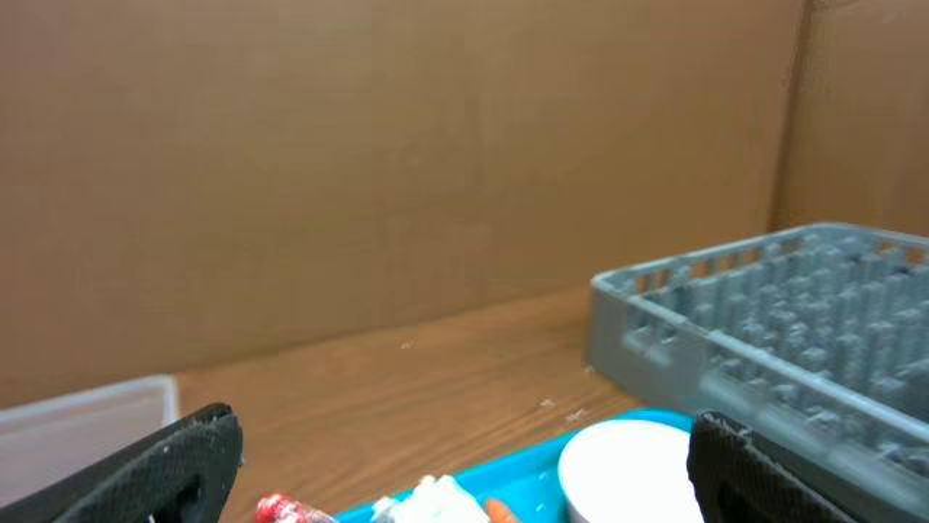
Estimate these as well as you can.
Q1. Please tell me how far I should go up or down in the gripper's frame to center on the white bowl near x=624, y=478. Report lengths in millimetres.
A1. Down by 213 millimetres.

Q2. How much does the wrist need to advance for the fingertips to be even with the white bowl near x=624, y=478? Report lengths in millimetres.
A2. 162 millimetres.

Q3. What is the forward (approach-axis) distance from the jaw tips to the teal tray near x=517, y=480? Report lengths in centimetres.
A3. 20.1 centimetres.

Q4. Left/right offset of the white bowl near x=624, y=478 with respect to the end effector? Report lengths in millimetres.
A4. Right by 114 millimetres.

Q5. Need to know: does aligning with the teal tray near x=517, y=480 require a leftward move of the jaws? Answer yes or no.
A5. No.

